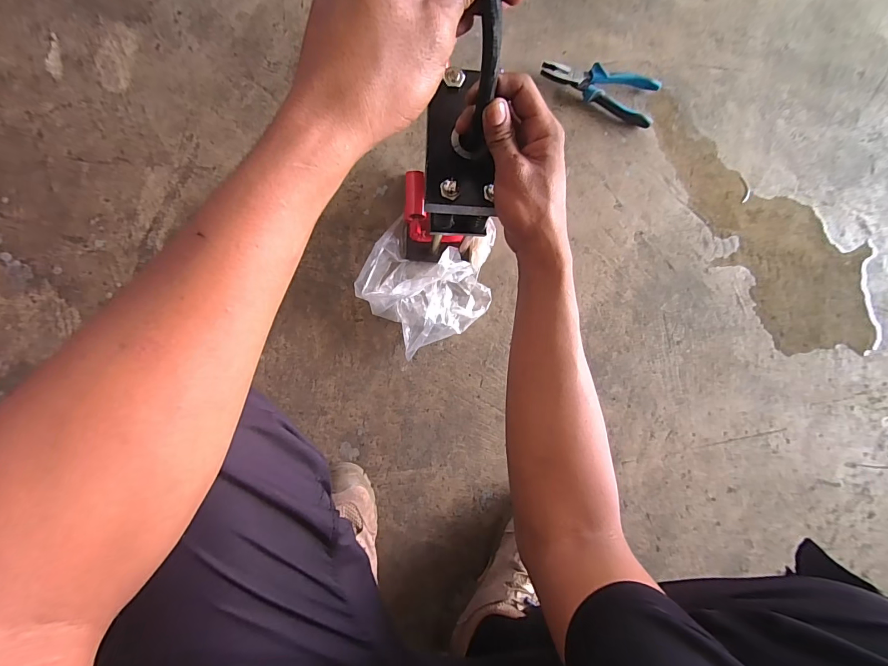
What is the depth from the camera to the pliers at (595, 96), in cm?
62.3
